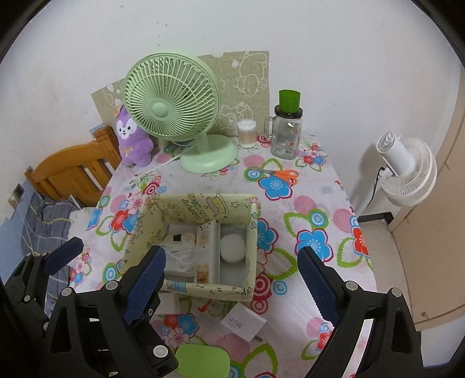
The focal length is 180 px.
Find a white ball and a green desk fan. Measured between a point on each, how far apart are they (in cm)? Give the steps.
White ball: at (233, 244), depth: about 30.9 cm
Green desk fan: at (171, 91), depth: about 25.7 cm
Difference in the image plane: about 28.7 cm
Depth difference = 30.9 - 25.7 = 5.2 cm
Total distance = sqrt(difference in the image plane^2 + depth difference^2) = sqrt(28.7^2 + 5.2^2) = 29.2 cm
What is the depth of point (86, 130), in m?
0.507
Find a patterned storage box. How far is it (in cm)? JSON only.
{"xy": [162, 210], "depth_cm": 33.1}
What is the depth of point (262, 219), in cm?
36.5
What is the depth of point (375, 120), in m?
0.473
